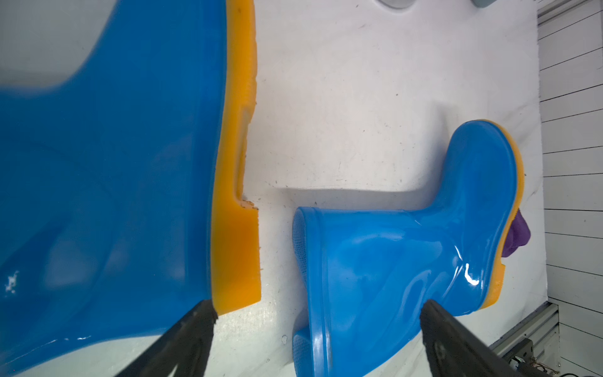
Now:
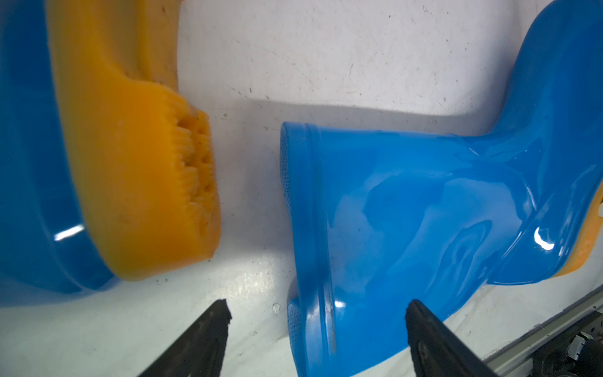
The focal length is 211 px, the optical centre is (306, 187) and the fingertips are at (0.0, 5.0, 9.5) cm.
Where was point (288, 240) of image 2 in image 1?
[295, 285]
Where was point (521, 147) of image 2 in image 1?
[450, 217]
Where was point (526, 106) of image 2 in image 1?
[452, 188]
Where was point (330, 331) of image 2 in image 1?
[329, 351]
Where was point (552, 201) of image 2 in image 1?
[472, 254]
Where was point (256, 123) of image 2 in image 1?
[278, 203]
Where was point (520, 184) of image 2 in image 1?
[450, 243]
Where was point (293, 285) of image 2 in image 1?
[297, 320]
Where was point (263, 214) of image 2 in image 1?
[279, 266]
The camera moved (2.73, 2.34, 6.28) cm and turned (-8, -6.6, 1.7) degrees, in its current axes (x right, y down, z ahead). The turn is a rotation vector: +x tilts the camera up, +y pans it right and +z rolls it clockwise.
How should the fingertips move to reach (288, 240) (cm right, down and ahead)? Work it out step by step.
Same point in image 1: (295, 285)
Lens distortion: small
Corrected for the turn = (295, 285) rotated by (8, 6.6, -1.7) degrees = (322, 251)
Parallax in x = 322 - 288 = 34 px
Pixels from centre = 322 - 306 = 16 px
Depth = (focal length * move right - pixels from centre * move ahead) / parallax = (211 * 2.73 - 16 * 6.28) / 34 = (576.03 - 100.48) / 34 = 475.55 / 34 = 14.0 cm
Right of the camera: about -1.2 cm
Down from the camera: about 3.3 cm
Offset = (right, down, depth) - fingertips = (-1.2, 3.3, 14.0) - (0.0, 5.0, 9.5) = (-1.2, -1.7, 4.5) cm
If I closed now, would that point be between the fingertips? no
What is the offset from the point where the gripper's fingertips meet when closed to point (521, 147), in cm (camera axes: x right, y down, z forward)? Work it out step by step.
Same point in image 1: (450, 217)
Lens distortion: small, but non-square pixels can throw off triangulation
Depth: about 16.6 cm
Right of the camera = (x - centre x) * depth / focal length = (521 - 306) * 16.6 / 211 = 16.9 cm
Down from the camera = (y - centre y) * depth / focal length = (147 - 187) * 16.6 / 211 = -3.1 cm
Offset = (right, down, depth) - fingertips = (16.9, -3.1, 16.6) - (0.0, 5.0, 9.5) = (16.9, -8.1, 7.1) cm
If I closed now, would that point be between the fingertips? no
